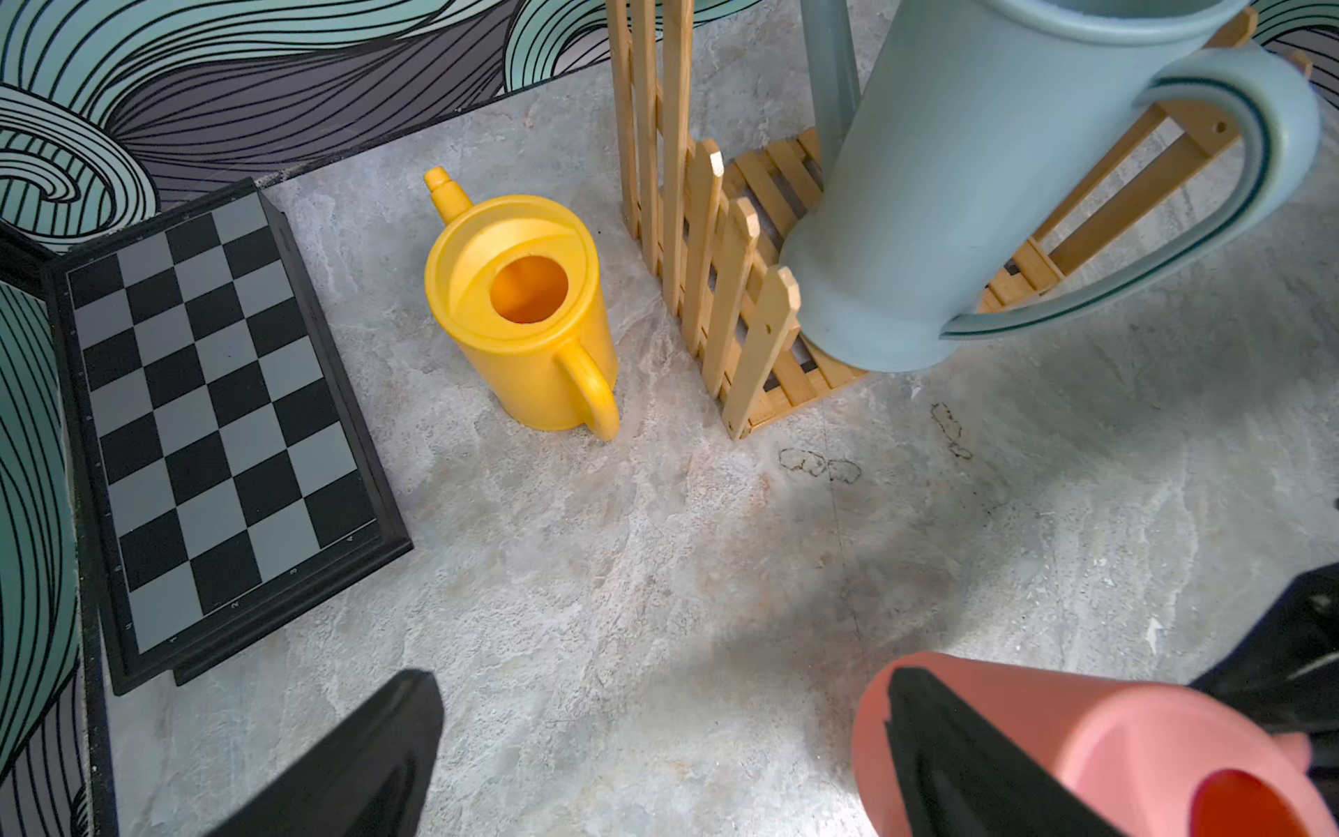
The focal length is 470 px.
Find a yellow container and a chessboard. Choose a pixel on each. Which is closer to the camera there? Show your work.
Yellow container: at (513, 263), depth ≈ 25.9 cm
Chessboard: at (239, 513), depth ≈ 29.5 cm
Compare the depths: 25.9 < 29.5
Answer: yellow container
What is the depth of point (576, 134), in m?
0.442
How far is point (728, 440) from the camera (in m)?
0.348
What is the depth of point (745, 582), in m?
0.317
